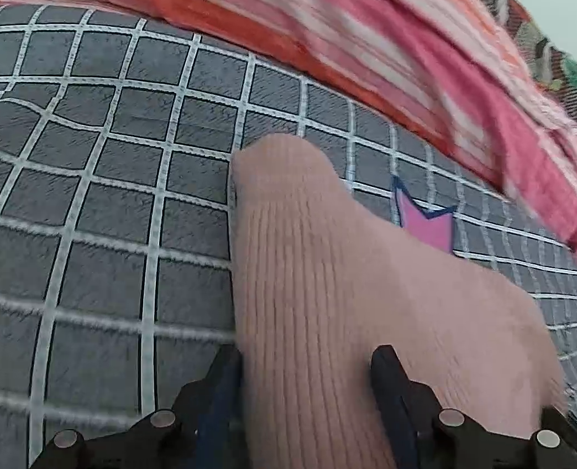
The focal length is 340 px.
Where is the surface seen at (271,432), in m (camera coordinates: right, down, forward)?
(-0.006, 0.063, 0.095)

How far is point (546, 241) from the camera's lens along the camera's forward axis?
1.162ft

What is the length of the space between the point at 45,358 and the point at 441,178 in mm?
312

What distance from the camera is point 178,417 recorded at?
0.075 metres

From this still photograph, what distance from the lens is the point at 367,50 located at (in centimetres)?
27.3

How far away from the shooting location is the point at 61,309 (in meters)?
0.110

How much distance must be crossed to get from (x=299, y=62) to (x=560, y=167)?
14.11 inches

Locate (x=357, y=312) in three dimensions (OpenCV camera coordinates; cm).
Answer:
(2.6, 3.0, 12.5)

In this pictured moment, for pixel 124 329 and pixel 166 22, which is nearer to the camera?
pixel 124 329

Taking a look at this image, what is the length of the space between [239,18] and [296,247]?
0.230 m

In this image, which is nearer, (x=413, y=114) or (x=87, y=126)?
(x=87, y=126)

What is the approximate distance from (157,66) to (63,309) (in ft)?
0.531

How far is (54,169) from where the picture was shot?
14.6 centimetres

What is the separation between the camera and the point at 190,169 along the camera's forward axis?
0.623ft

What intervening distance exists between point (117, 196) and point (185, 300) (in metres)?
0.066

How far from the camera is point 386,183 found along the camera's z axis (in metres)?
0.255

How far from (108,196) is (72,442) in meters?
0.123

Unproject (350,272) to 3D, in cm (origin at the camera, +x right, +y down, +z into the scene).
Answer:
(2.6, 1.6, 13.9)

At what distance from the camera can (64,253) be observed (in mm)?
125

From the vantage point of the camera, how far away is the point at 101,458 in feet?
0.193

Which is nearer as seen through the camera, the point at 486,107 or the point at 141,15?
the point at 141,15

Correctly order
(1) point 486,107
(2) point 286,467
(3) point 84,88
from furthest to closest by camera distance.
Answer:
(1) point 486,107, (3) point 84,88, (2) point 286,467

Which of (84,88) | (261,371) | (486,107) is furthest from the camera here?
(486,107)
